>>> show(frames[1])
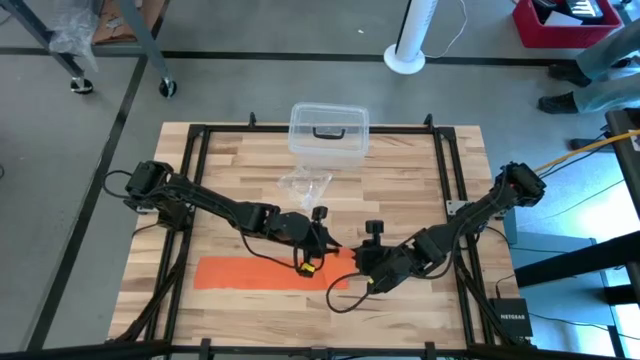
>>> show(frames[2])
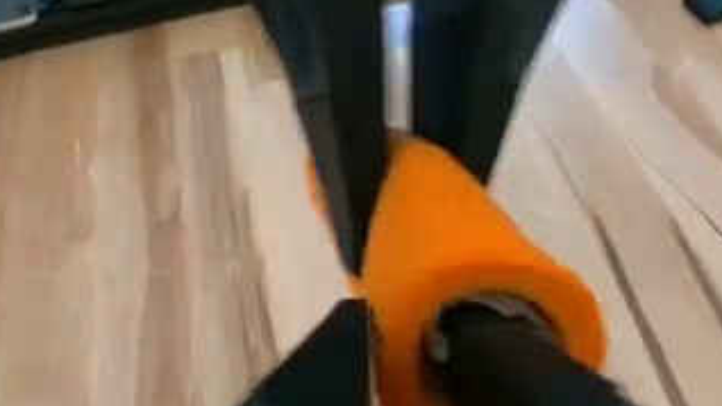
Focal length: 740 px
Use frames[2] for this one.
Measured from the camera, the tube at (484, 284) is 9.5 cm away.
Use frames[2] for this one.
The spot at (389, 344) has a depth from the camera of 9.7 cm.
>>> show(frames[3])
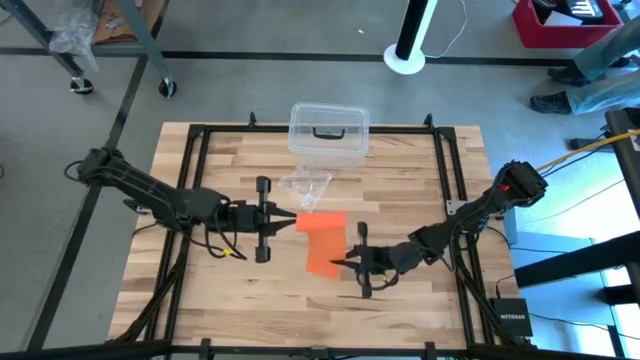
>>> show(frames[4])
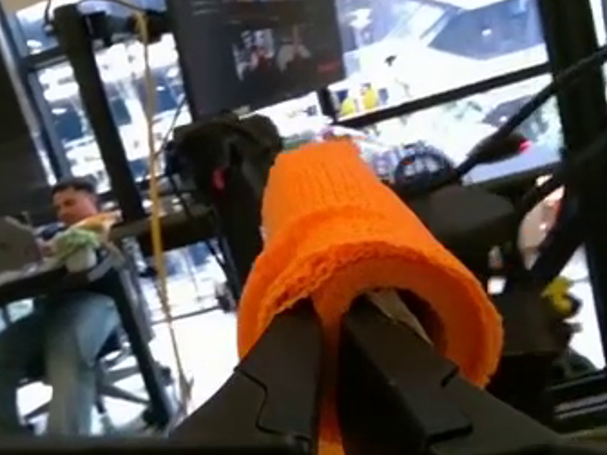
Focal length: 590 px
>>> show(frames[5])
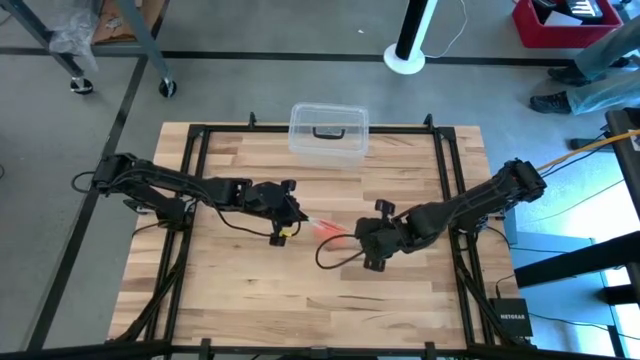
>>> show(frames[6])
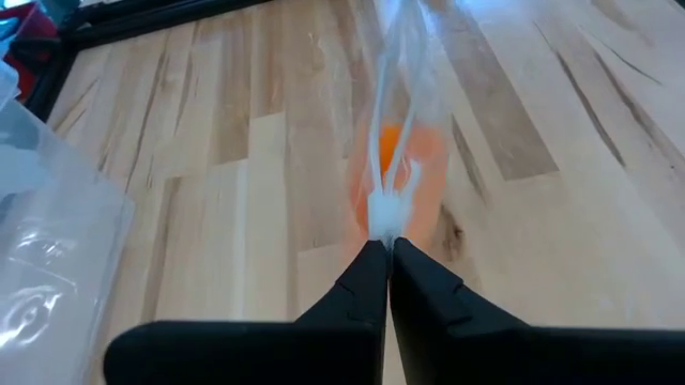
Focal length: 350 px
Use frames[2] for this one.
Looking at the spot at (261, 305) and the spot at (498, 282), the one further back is the spot at (261, 305).
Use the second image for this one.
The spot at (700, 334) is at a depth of 29.2 cm.
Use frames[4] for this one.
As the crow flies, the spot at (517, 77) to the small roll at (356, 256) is 369.2 cm.
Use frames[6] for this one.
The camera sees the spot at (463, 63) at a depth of 35.8 cm.
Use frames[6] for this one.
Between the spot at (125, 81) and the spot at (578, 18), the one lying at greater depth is the spot at (125, 81).
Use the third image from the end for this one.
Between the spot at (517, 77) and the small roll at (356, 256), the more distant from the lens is the spot at (517, 77).
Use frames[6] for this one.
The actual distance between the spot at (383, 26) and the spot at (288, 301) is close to 33.3 cm.
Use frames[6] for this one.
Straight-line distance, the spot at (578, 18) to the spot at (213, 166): 41.1 cm.
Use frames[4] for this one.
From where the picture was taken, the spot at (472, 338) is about 10.4 cm away.
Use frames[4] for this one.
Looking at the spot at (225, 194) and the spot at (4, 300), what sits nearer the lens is the spot at (225, 194).
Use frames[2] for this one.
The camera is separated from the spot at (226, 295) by 32.6 cm.
